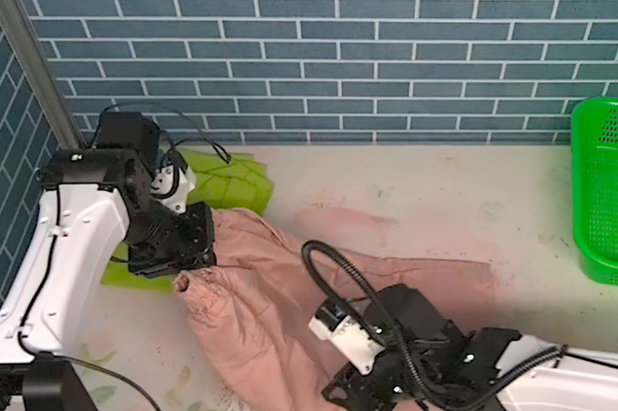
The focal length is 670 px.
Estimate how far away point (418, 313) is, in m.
0.673
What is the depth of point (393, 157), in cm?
123.1
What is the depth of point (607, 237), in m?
1.113
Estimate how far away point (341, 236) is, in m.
1.122
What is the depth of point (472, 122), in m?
1.256
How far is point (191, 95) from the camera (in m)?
1.208
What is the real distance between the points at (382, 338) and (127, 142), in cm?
33.0
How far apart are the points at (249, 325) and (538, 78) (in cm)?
67.8
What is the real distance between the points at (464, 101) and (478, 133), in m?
0.088
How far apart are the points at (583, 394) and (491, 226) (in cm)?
59.5
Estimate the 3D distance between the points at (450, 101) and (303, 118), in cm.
26.9
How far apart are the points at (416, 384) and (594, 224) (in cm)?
59.3
